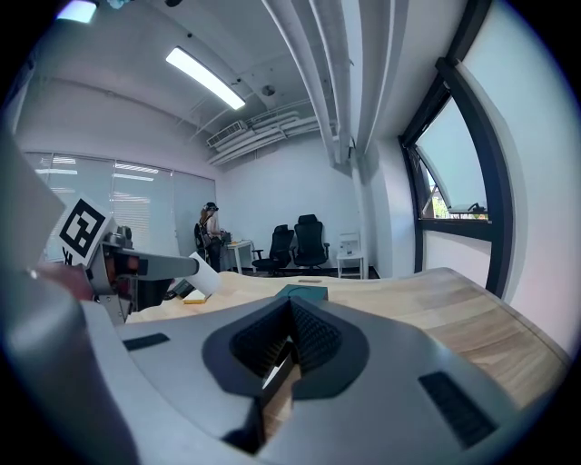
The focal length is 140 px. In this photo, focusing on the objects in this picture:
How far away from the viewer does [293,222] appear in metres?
2.76

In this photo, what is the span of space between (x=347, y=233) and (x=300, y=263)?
101.6 cm

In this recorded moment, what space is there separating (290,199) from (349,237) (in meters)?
1.38

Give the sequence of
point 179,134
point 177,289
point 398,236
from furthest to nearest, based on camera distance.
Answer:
point 179,134 → point 398,236 → point 177,289

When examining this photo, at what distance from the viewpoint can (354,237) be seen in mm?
2288

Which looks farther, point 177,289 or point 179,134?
point 179,134

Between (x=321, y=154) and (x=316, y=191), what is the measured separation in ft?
2.46

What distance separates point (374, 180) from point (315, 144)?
1.52 meters

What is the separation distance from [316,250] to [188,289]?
2.14 meters

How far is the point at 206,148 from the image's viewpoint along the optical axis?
111.79 inches

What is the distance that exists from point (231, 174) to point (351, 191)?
2.86 metres

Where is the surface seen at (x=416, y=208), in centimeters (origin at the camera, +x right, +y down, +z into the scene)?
(123.8, -20.6, 106.0)

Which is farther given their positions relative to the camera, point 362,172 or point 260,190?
point 260,190

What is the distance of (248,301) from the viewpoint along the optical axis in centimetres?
51.7

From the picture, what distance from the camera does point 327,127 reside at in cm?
126.5

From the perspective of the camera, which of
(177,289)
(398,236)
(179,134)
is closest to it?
(177,289)

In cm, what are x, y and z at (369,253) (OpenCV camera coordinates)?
(146.8, 45.3, 230.2)

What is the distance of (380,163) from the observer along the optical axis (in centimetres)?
118.9

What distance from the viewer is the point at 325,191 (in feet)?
8.22

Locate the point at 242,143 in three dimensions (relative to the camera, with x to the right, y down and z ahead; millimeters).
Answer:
(-978, -1757, 2465)

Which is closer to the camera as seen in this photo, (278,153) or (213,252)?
(213,252)

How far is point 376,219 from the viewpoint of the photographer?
1828 millimetres

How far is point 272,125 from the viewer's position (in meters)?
2.21
